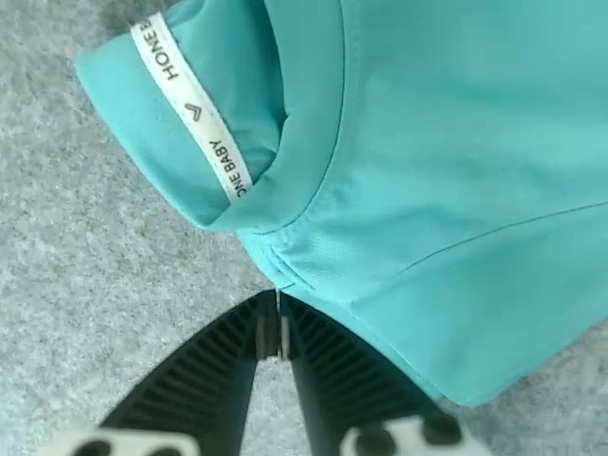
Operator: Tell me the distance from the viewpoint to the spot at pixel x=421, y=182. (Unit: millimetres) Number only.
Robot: 142
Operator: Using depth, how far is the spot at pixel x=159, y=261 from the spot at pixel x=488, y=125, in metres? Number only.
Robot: 0.131
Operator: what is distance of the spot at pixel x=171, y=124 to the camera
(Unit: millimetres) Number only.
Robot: 129
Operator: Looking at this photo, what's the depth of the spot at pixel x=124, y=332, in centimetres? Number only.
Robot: 18.7
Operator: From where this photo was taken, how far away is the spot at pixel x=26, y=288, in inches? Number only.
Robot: 6.9
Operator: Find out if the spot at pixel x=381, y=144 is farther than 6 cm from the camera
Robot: Yes.
